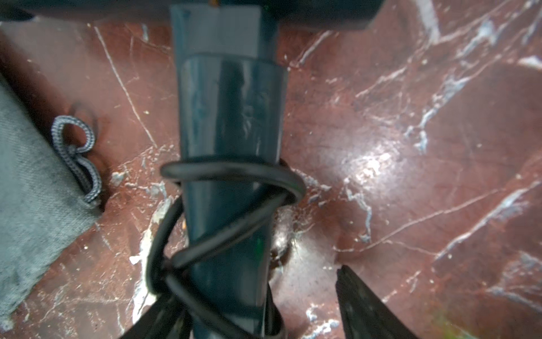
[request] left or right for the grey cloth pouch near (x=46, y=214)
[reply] left
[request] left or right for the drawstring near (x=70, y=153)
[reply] left
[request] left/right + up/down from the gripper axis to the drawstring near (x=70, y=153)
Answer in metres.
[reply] left: 0.113 metres / up: 0.046 metres
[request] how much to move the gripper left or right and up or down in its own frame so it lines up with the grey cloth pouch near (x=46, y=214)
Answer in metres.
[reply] left: 0.120 metres / up: 0.020 metres
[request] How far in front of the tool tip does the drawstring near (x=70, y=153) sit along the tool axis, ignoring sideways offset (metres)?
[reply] around 0.037 metres
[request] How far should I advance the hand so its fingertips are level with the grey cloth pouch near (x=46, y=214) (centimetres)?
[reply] around 1.7 centimetres
